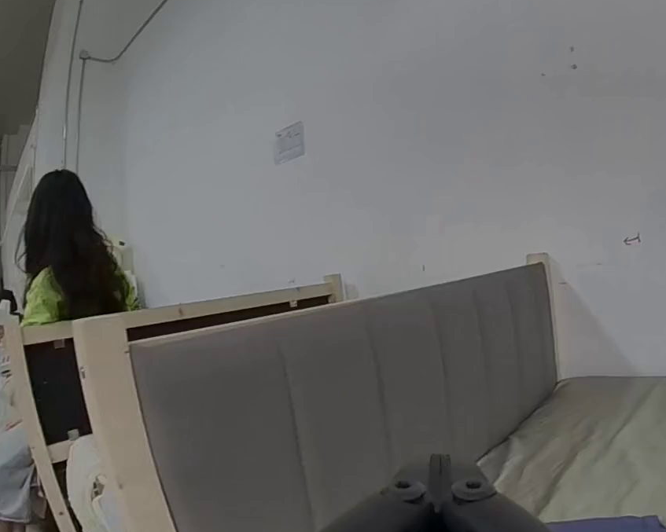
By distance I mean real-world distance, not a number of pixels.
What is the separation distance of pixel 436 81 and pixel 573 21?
20.61 inches

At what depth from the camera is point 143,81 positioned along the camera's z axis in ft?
11.225

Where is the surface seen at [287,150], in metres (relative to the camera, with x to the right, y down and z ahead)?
(-0.224, -0.533, 2.049)

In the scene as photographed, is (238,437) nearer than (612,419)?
Yes

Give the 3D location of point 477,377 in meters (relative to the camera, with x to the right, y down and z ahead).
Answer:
(0.272, 0.218, 0.809)

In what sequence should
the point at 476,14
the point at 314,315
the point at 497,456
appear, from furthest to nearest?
the point at 476,14, the point at 497,456, the point at 314,315

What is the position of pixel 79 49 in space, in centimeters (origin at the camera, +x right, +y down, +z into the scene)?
(-260.8, -205.1, 371.3)

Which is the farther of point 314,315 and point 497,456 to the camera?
point 497,456

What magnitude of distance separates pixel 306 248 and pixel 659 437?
159.3cm

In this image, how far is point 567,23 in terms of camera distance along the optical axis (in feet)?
3.594

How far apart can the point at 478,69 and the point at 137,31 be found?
3.517m

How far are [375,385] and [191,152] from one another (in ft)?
8.269

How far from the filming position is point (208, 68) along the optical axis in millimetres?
2590

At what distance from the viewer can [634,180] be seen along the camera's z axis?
3.325ft

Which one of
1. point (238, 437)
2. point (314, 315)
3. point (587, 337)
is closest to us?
point (238, 437)

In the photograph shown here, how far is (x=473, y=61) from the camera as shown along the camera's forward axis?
1342mm

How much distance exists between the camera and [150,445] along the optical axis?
410 millimetres

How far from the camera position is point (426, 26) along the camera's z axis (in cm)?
146.2

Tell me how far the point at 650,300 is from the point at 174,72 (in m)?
3.187

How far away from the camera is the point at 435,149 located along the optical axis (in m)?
1.482

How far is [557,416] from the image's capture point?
2.958 feet

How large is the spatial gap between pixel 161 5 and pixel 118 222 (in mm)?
1930

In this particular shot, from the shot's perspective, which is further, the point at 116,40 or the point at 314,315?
the point at 116,40
